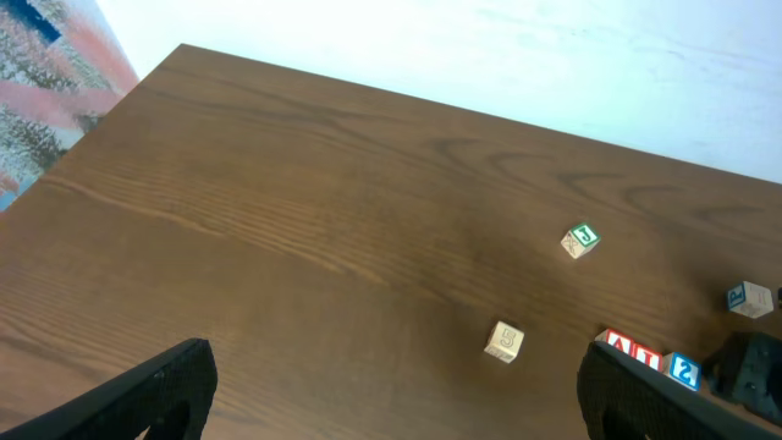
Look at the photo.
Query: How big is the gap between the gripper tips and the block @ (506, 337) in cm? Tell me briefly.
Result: 36.5 centimetres.
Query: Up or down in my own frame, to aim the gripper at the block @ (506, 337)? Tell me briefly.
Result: Move the gripper down.
